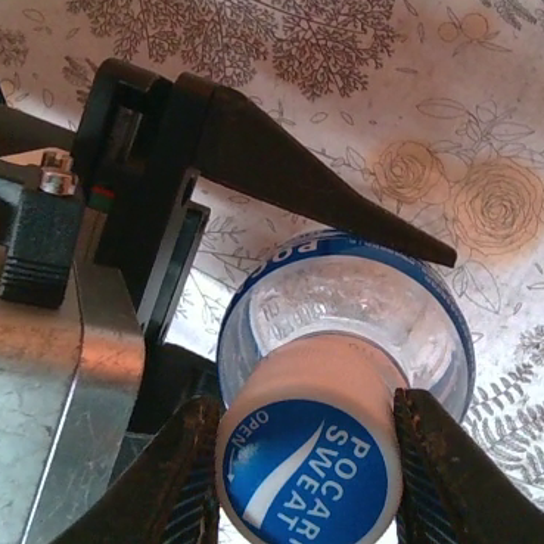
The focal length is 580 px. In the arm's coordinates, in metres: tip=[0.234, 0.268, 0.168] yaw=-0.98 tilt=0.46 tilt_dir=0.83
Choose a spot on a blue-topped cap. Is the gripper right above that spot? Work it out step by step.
Blue-topped cap: at (310, 482)
Going straight down, the gripper lands at: (304, 423)
Gap right in the picture ≈ 0.002 m
Gap up in the picture ≈ -0.006 m
Picture right, in the arm's axes = (cos(yaw), sin(yaw)) = (cos(-0.98), sin(-0.98)) = (0.557, -0.830)
Picture up, in the arm's axes = (-sin(yaw), cos(yaw)) = (0.830, 0.557)
Move = gap right * picture right + gap up * picture up = 0.002 * (0.557, -0.830) + (-0.006) * (0.830, 0.557) = (-0.004, -0.005) m
New position = tip + move = (0.234, 0.268) + (-0.004, -0.005) = (0.230, 0.263) m
Length of the move = sqrt((-0.004)^2 + (-0.005)^2) = 0.006 m
Lined up (within 0.02 m)? 0.006 < 0.02, so yes
